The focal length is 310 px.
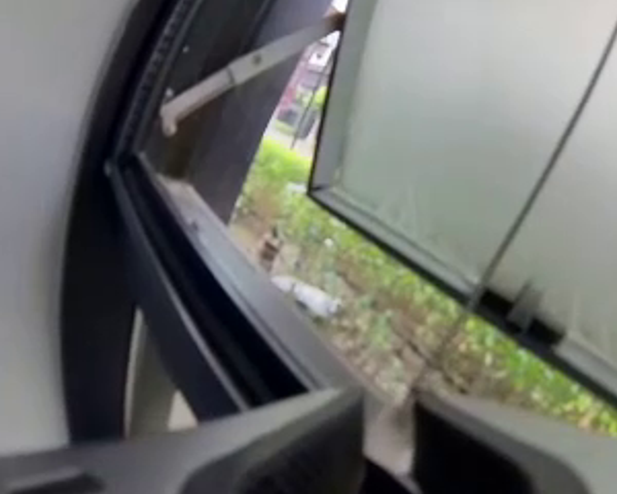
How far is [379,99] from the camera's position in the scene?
17.59 inches

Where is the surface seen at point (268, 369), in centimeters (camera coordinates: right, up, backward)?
(-2.2, -6.2, -15.5)

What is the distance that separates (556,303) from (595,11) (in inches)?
13.55

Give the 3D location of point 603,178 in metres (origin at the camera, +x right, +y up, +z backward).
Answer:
(0.306, 0.075, -0.228)

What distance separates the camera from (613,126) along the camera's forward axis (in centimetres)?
20.8

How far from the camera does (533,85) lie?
0.27 m

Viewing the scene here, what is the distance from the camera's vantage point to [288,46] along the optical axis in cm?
40.1

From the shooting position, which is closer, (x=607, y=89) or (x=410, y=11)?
(x=607, y=89)

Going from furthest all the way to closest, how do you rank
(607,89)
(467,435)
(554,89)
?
(554,89), (607,89), (467,435)

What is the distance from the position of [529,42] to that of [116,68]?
0.49m

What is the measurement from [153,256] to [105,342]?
1.279ft

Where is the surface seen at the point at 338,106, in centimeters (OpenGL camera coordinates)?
(4.3, 23.4, -48.7)

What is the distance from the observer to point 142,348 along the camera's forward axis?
54.7cm

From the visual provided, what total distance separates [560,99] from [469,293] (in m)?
0.26

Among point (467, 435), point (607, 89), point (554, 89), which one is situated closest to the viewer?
point (467, 435)

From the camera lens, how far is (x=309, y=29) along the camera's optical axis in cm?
40.4

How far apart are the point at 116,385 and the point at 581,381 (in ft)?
2.46

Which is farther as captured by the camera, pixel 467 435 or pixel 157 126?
pixel 157 126

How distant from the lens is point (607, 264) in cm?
23.9

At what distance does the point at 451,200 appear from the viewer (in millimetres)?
386

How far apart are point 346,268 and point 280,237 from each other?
530 millimetres

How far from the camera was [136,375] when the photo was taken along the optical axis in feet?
1.85

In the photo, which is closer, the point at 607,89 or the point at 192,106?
the point at 607,89
